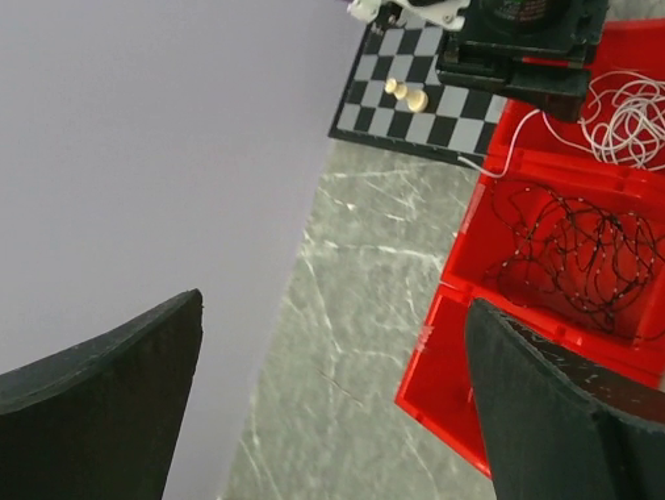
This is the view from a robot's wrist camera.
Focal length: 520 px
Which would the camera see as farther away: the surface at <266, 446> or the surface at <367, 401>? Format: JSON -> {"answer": "surface at <266, 446>"}
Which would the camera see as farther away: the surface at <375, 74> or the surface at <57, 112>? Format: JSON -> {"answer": "surface at <375, 74>"}
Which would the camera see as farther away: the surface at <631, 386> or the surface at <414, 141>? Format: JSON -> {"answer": "surface at <414, 141>"}
